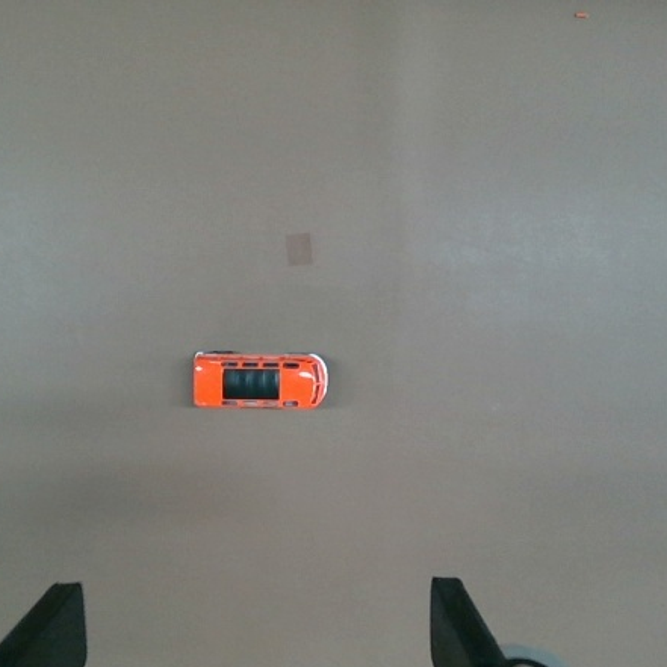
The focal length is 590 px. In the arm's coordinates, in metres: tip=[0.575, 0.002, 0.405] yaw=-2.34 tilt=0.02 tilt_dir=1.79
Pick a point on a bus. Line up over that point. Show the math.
Bus: pixel (259, 381)
Spot straight below the gripper: (291, 396)
Gap right in the picture ≈ -0.028 m
Gap up in the picture ≈ 0.015 m
Picture right, in the arm's axes = (cos(yaw), sin(yaw)) = (cos(-2.34), sin(-2.34)) = (-0.696, -0.718)
Picture up, in the arm's axes = (-sin(yaw), cos(yaw)) = (0.718, -0.696)
Move = gap right × picture right + gap up × picture up = -0.028 × (-0.696, -0.718) + 0.015 × (0.718, -0.696) = (0.030, 0.010) m
Goal = tip + move = (0.575, 0.002) + (0.030, 0.010) = (0.605, 0.012) m
Length of the move = √(0.030² + 0.010²) = 0.032 m
Already lined up (within 0.02 m)? 0.032 ≥ 0.02, so no
